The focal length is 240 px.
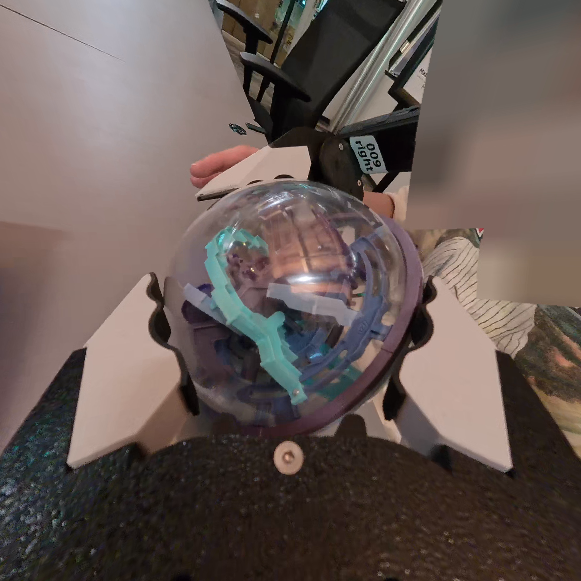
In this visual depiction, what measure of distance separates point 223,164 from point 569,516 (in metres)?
0.258

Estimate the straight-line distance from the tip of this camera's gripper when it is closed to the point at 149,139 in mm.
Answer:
322

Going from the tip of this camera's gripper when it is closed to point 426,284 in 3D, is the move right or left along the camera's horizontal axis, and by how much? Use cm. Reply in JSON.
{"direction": "right", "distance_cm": 6.5}

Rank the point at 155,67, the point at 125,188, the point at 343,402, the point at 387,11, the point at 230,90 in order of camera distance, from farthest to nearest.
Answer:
the point at 387,11 > the point at 230,90 > the point at 155,67 > the point at 125,188 > the point at 343,402

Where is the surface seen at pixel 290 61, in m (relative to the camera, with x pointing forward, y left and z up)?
(1.082, 0.002, 1.017)

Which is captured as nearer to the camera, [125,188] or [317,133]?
[317,133]

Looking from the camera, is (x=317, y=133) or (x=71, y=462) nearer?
(x=71, y=462)

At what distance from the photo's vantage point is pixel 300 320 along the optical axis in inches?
4.24

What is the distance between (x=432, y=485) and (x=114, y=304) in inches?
8.80

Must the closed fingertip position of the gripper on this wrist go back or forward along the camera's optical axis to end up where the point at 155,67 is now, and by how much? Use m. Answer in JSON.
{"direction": "forward", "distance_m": 0.306}

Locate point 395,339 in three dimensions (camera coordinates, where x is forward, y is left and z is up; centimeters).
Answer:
(10.4, -4.5, -2.1)

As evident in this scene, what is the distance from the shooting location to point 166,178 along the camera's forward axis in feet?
0.995

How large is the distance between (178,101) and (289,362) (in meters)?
0.526

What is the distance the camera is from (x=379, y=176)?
10.705ft

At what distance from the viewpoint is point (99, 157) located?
0.270m

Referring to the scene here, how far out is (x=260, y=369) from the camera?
0.108 metres

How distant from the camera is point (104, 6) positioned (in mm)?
507

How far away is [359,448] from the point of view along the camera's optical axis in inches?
2.02

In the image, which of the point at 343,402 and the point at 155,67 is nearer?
the point at 343,402

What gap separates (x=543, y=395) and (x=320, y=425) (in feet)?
0.967

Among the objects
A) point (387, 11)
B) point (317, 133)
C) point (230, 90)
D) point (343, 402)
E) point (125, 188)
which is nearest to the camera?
point (343, 402)

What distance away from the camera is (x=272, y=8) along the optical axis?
387.4 centimetres

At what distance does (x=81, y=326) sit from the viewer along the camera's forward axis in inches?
6.87

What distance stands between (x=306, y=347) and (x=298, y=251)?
4.4 cm

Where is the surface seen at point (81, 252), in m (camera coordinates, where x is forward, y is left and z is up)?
(0.203, 0.174, 0.032)

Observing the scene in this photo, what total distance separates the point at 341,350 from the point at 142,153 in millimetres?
351

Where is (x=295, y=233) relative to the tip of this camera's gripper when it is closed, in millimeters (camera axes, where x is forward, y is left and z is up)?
(-35, -2, 13)
